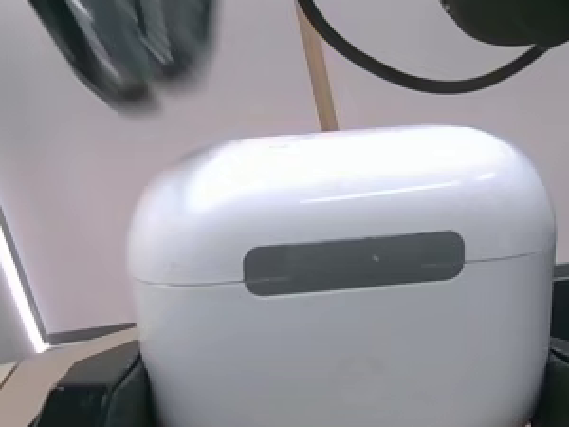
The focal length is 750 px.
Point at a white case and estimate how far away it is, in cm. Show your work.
Pixel: (342, 289)
Endpoints: (138, 324), (551, 282)
Apparent size = √((551 - 138)² + (324 - 282)²) = 415 px
True size ≈ 4.8 cm
Distance = focal length · true size / apparent size = 750 · 4.8 / 415 = 8.7 cm
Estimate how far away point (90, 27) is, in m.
0.076
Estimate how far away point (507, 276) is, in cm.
8.3
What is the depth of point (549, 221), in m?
0.084
